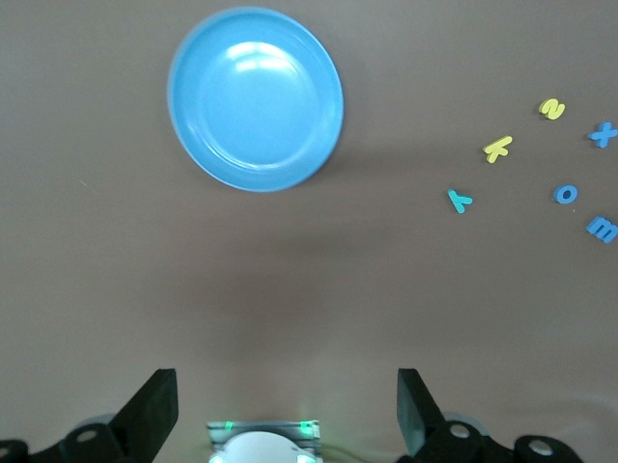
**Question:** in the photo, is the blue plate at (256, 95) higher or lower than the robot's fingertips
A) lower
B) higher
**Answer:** B) higher

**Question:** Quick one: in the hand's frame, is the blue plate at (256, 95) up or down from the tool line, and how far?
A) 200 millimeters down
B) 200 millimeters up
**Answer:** B) 200 millimeters up

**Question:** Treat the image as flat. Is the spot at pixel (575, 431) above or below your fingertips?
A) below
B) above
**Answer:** A) below

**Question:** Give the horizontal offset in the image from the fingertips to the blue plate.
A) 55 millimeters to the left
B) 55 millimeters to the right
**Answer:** A) 55 millimeters to the left

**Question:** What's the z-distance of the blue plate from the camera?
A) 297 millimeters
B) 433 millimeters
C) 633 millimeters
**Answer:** B) 433 millimeters

